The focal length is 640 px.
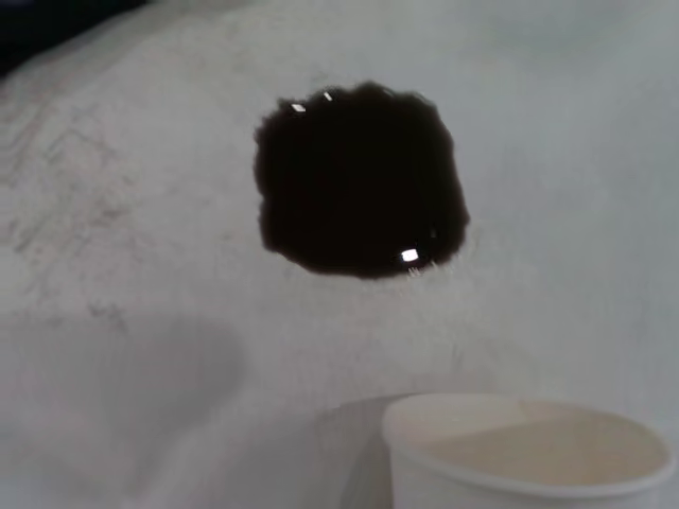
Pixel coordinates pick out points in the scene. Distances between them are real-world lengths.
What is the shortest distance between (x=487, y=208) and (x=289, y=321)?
0.242ft

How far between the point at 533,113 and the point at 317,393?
0.115 meters

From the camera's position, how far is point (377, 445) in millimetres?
197

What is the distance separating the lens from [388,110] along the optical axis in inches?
8.06

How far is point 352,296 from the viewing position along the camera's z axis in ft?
0.654

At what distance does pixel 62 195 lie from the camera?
0.187m

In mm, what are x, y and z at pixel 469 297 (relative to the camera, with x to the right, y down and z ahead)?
(44, 13, 206)

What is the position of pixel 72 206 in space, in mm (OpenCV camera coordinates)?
(-75, -15, 187)

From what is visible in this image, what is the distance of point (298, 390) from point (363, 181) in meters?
0.067

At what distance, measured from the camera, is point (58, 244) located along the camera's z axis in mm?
186

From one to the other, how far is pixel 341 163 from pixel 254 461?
94mm

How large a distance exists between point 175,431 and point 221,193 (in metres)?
0.071

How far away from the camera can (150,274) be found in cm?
19.0

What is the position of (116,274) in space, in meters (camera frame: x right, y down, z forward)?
(-0.063, 0.005, 0.188)

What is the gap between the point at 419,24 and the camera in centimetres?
20.9

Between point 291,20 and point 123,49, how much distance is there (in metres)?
0.051

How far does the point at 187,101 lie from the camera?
19.5 cm

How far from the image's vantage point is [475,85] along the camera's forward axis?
211mm
